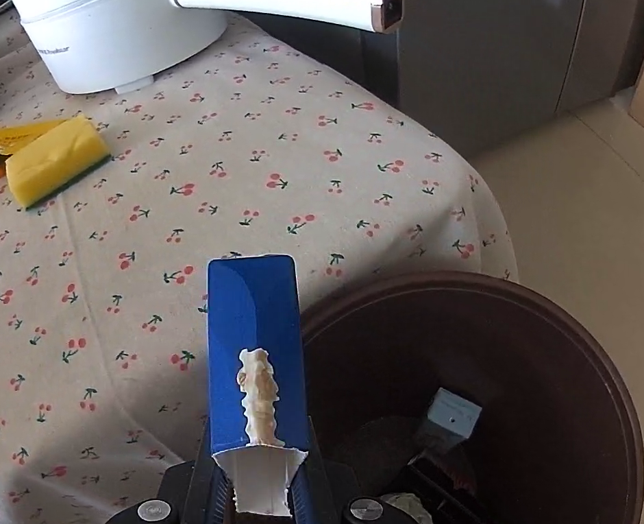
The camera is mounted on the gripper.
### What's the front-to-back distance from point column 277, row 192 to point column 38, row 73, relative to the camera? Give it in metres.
About 0.192 m.

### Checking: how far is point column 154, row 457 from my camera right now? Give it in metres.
About 0.235 m.

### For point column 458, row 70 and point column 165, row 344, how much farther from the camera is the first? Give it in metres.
About 0.287 m.

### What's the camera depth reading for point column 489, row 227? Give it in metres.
About 0.312 m.

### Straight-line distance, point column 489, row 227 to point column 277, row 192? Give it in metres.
About 0.165 m.

